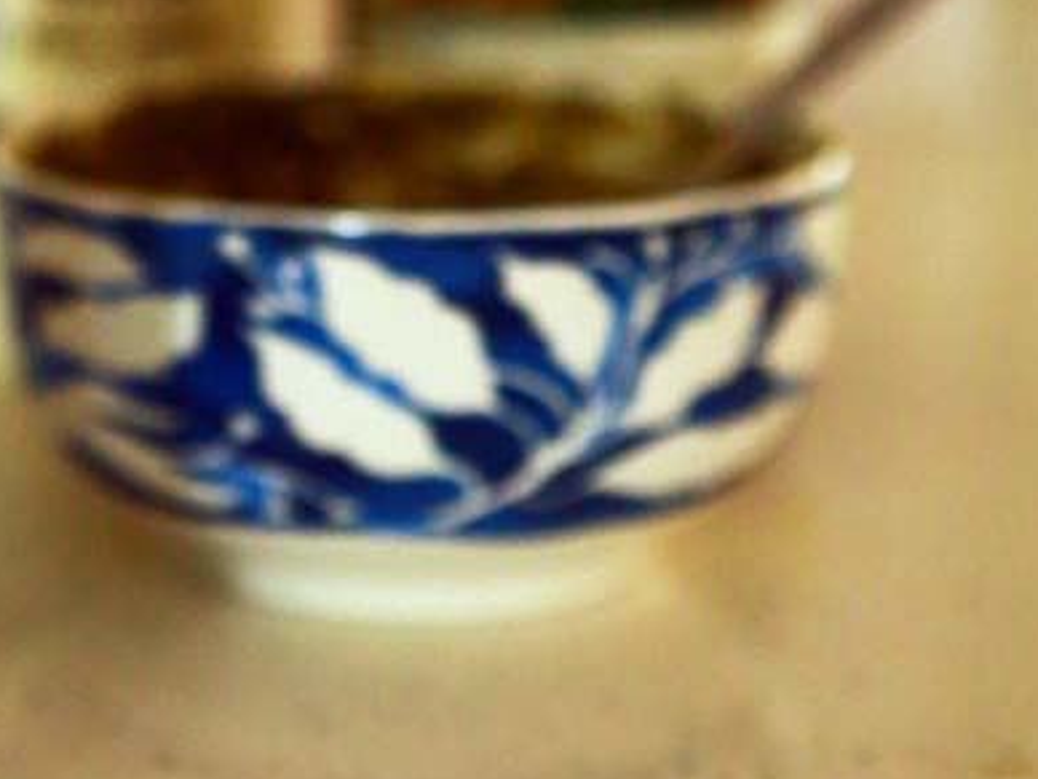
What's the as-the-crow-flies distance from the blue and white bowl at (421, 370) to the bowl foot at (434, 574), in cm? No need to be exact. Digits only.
3
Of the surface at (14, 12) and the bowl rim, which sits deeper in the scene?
surface at (14, 12)
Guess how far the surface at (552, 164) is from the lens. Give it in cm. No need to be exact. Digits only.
61
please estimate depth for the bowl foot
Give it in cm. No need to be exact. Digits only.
53
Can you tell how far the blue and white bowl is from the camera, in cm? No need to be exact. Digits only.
51
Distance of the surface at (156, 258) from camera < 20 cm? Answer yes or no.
No.
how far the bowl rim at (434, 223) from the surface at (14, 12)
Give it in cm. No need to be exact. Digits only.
15
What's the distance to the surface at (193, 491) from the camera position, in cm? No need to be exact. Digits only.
52
